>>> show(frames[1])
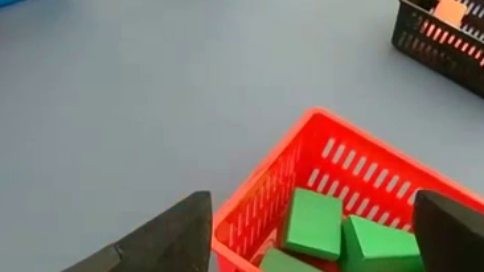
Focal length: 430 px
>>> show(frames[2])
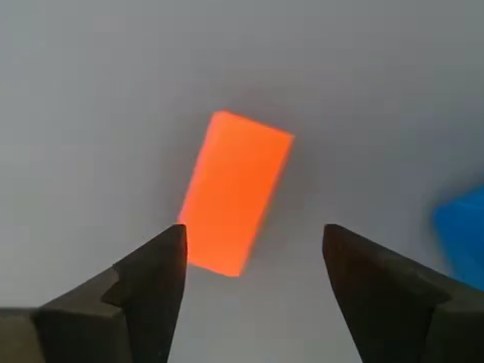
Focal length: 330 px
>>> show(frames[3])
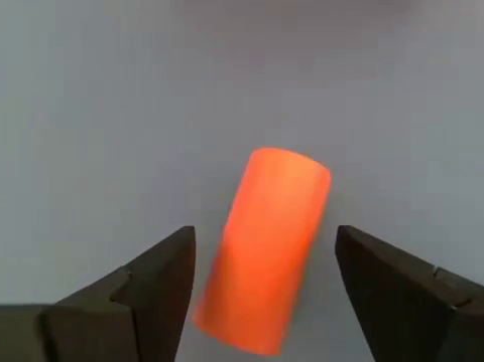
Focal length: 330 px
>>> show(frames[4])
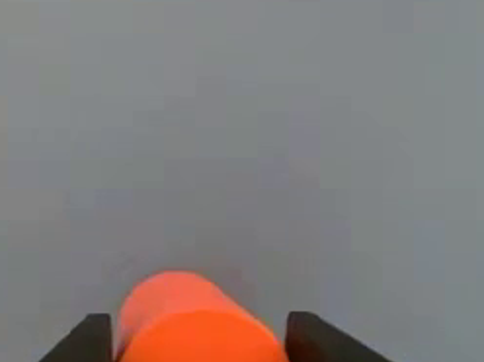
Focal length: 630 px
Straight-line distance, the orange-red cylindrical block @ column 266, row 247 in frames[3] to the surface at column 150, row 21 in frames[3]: 132 mm.
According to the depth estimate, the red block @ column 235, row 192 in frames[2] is 122 mm from the camera.
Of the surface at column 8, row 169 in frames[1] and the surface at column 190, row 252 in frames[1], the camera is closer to the surface at column 190, row 252 in frames[1].
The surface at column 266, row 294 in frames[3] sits 94 mm from the camera.
